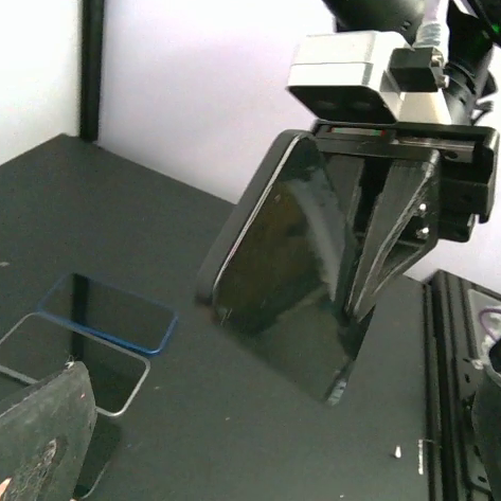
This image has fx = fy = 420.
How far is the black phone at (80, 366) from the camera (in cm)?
44.0
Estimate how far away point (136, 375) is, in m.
0.448
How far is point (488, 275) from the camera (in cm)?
79.0
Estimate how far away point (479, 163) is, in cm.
20.6
